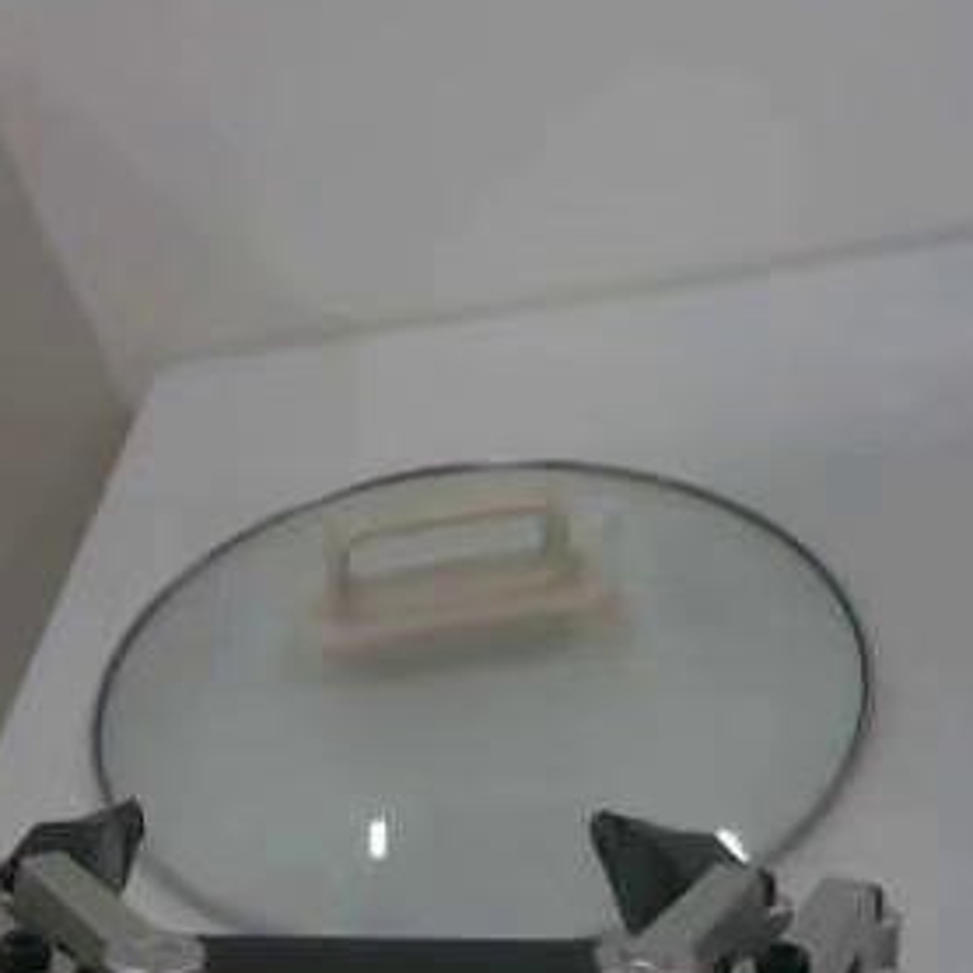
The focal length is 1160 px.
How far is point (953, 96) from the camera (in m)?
0.645
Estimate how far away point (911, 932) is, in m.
0.307
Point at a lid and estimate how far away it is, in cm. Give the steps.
Pixel: (488, 652)
Edge pixels: (99, 701), (866, 701)
Size in pixels = 866 - 99 = 767 px
True size ≈ 27.7 cm
Depth = focal length × true size / size in pixels = 1160 × 27.7 / 767 = 41.9 cm
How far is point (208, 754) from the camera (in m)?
0.416
